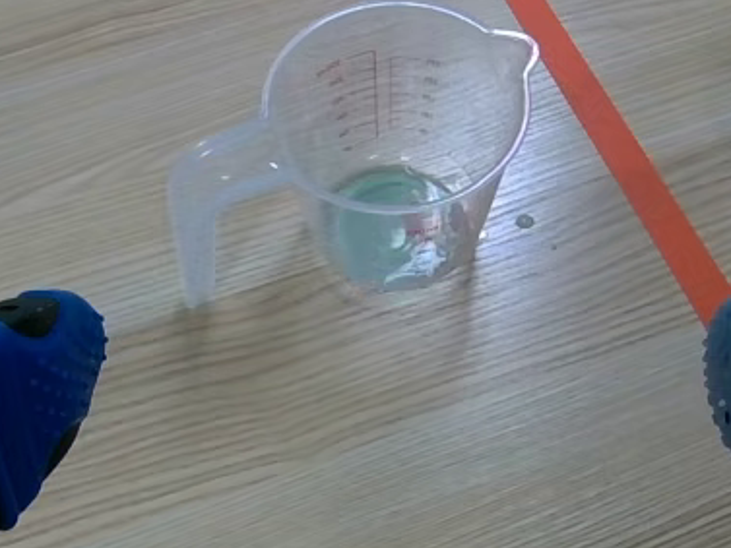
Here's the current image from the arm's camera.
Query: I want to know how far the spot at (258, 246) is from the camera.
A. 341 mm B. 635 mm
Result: A.
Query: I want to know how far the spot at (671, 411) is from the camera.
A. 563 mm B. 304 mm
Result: B.
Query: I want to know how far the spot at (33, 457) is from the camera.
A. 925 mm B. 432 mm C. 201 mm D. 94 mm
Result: D.
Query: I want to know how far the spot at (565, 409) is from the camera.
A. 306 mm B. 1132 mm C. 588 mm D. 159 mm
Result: A.
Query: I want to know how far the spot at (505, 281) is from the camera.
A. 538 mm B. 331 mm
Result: B.
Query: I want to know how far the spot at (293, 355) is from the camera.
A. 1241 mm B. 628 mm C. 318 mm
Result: C.
